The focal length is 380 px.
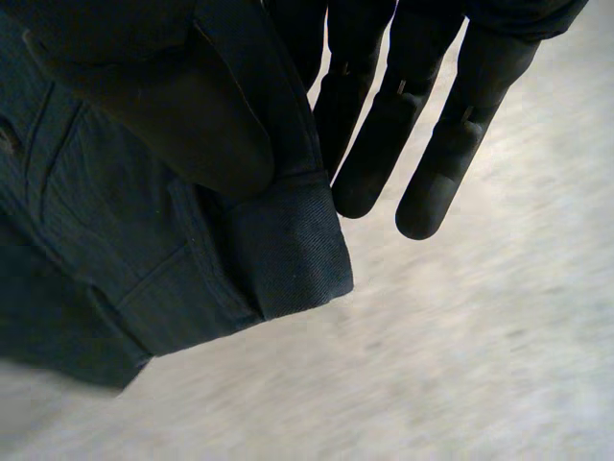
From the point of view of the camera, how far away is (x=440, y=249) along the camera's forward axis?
63.9 centimetres

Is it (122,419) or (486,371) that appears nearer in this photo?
(122,419)

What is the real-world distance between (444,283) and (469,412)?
19.8 cm

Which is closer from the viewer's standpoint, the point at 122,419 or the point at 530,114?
the point at 122,419

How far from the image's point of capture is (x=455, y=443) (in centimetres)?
55.6

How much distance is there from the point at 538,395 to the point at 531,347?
0.076 meters

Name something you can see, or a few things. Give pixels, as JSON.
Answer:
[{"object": "garment", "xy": [278, 260]}]

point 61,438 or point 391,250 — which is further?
point 391,250

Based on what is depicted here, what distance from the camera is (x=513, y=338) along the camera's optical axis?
2.082 ft

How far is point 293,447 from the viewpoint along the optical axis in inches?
19.21

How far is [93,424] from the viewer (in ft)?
1.407

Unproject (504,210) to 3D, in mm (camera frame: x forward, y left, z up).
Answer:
(691, -368, 30)

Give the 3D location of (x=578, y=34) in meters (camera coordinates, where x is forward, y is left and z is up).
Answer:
(0.659, -0.485, 0.340)

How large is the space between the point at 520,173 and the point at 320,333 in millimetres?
492

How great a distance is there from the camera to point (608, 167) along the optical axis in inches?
26.49

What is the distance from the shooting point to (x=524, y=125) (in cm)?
72.5

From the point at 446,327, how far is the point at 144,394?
449mm

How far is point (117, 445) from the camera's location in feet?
1.413
